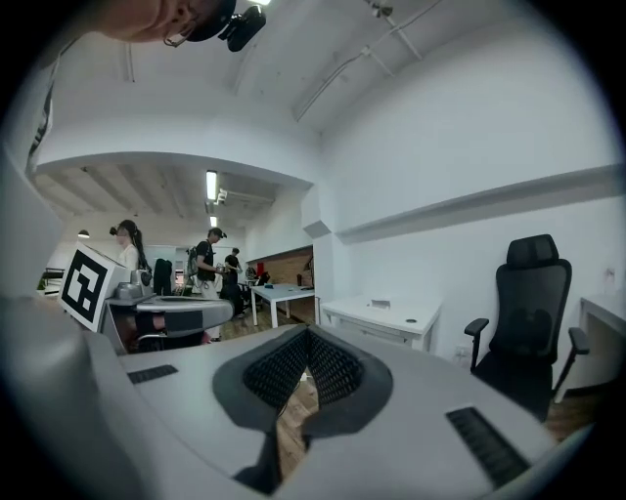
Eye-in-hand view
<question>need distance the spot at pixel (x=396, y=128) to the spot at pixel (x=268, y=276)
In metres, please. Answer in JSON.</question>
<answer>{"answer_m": 3.816}</answer>
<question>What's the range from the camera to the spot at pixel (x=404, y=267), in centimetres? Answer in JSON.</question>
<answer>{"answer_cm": 118.1}</answer>
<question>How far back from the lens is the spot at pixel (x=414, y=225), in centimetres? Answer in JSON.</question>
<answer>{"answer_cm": 111.7}</answer>
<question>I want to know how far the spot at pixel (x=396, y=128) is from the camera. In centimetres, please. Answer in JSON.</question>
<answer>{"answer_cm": 102.9}</answer>
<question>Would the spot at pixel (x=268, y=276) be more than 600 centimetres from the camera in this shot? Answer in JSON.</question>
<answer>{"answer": false}</answer>
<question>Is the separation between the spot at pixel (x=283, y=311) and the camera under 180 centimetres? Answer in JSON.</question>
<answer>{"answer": false}</answer>
